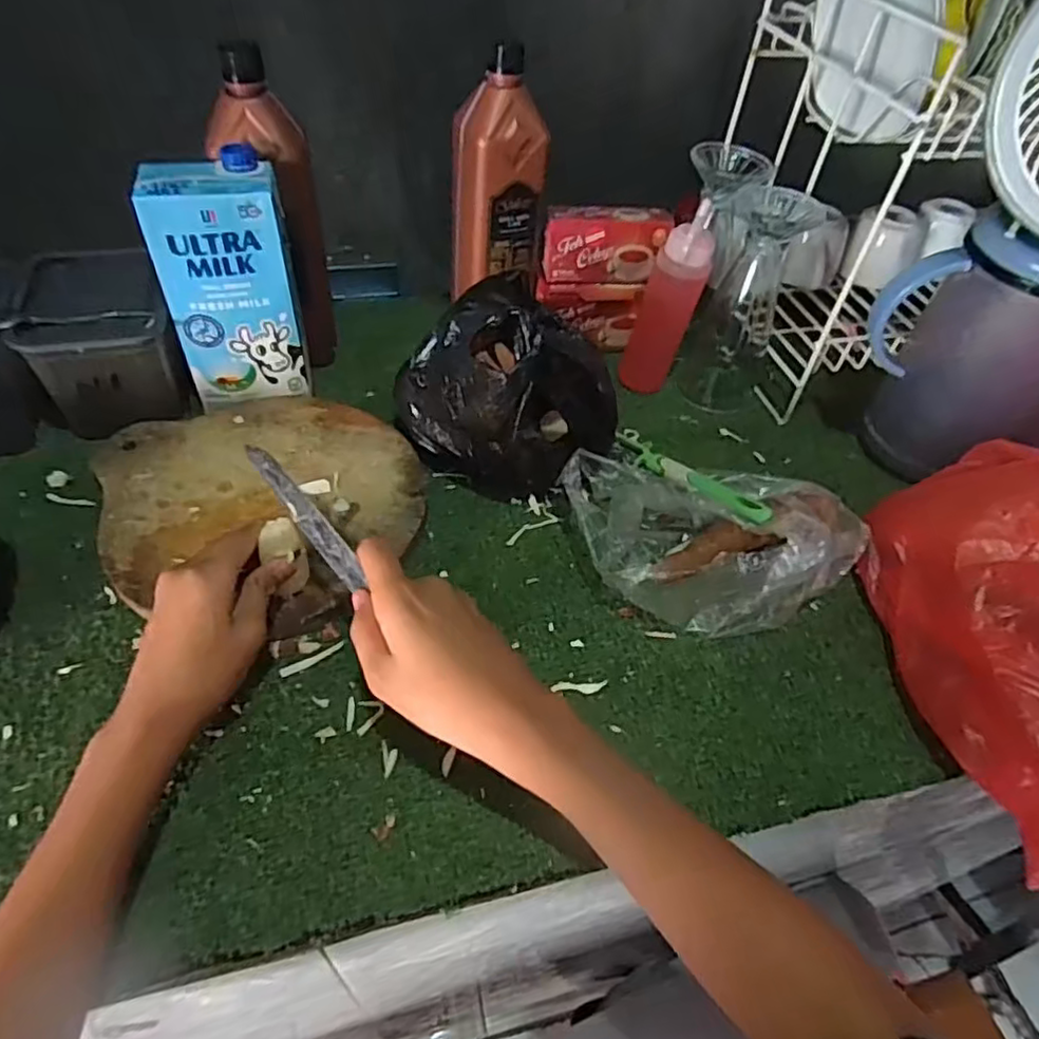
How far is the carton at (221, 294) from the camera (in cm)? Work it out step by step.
Endpoints: (200, 160), (245, 401)
Physical size ≈ 20.0 cm
Size in the image = sqrt((245 - 200)^2 + (401 - 160)^2) = 245 px
Focal length ≈ 680 px
Depth = focal length * physical size / size in the image = 680 * 20.0 / 245 = 55.5 cm
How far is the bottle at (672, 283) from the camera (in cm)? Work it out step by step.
Endpoints: (710, 201), (631, 391)
Physical size ≈ 19.5 cm
Size in the image = sqrt((710 - 631)^2 + (391 - 201)^2) = 206 px
Depth = focal length * physical size / size in the image = 680 * 19.5 / 206 = 64.4 cm
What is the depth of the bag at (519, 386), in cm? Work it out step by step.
Endpoints: (454, 301), (608, 454)
Physical size ≈ 17.2 cm
Size in the image = sqrt((608 - 454)^2 + (454 - 301)^2) = 217 px
Depth = focal length * physical size / size in the image = 680 * 17.2 / 217 = 53.9 cm
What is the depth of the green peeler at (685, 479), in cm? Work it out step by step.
Endpoints: (617, 441), (771, 520)
Physical size ≈ 14.7 cm
Size in the image = sqrt((771 - 617)^2 + (520 - 441)^2) = 173 px
Depth = focal length * physical size / size in the image = 680 * 14.7 / 173 = 57.8 cm
